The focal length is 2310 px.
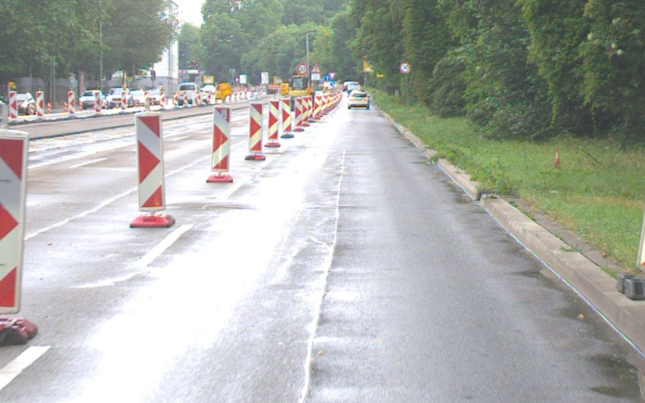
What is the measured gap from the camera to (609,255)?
1922 centimetres

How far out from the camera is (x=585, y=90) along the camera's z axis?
147 feet

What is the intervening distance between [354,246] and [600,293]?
5.43 metres

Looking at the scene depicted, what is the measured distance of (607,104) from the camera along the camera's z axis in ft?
168

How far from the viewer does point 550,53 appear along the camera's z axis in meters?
52.0

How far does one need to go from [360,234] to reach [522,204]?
3.82m

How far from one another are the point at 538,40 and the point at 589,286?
3514 centimetres

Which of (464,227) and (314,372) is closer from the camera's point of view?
(314,372)

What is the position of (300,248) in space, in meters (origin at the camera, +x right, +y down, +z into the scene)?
(-0.20, 0.42, 21.37)

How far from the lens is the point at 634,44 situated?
141 ft

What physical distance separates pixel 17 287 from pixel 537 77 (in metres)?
40.8

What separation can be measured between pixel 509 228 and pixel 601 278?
7764 mm

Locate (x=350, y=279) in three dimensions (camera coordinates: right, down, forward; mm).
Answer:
(218, 612, 18335)

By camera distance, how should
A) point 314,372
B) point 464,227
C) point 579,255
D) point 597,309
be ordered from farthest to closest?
point 464,227
point 579,255
point 597,309
point 314,372

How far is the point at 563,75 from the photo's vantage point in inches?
2014

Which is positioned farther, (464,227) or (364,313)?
(464,227)

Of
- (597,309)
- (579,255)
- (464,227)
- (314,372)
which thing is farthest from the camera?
(464,227)

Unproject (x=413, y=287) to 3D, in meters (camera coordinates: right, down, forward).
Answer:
(0.69, 0.65, 17.64)

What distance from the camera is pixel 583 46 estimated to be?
44569mm

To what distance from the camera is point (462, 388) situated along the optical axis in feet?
38.7

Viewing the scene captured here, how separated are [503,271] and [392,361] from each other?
621 cm

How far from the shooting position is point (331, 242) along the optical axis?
73.4 feet

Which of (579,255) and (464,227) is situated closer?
(579,255)
